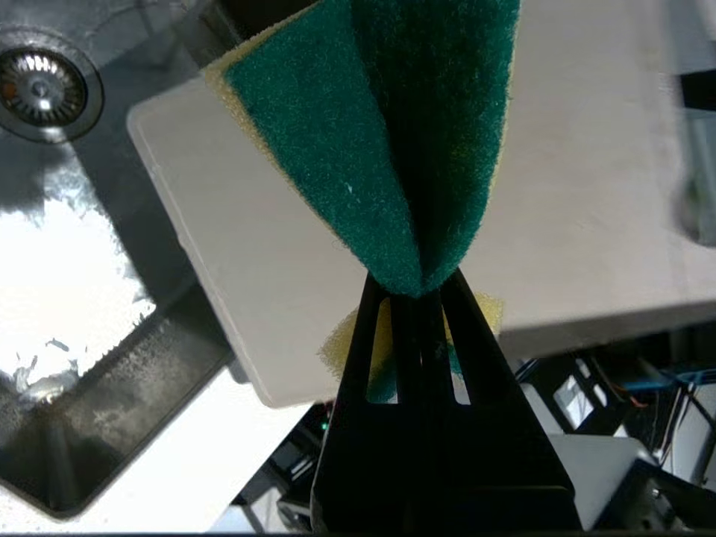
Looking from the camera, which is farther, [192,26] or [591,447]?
[192,26]

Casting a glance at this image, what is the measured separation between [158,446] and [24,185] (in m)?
0.325

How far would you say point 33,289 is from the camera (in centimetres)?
52.9

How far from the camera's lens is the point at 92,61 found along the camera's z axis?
0.552 m

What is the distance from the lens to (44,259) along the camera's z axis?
534 millimetres

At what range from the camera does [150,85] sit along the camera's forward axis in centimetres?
58.8

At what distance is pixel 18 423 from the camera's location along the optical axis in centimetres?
50.1

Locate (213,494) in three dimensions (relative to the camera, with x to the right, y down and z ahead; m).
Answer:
(-0.129, 0.202, 0.433)

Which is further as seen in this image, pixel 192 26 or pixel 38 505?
pixel 192 26

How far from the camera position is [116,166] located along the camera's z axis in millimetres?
574

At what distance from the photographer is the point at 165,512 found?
1.339ft

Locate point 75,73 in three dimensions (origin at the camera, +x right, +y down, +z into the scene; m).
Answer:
(-0.311, -0.215, 0.544)

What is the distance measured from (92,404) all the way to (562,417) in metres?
0.576

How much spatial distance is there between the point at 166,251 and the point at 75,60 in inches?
9.08

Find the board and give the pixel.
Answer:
[597, 186]

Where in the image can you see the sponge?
(372,134)

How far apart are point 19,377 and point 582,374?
27.10 inches

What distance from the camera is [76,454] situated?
1.469ft
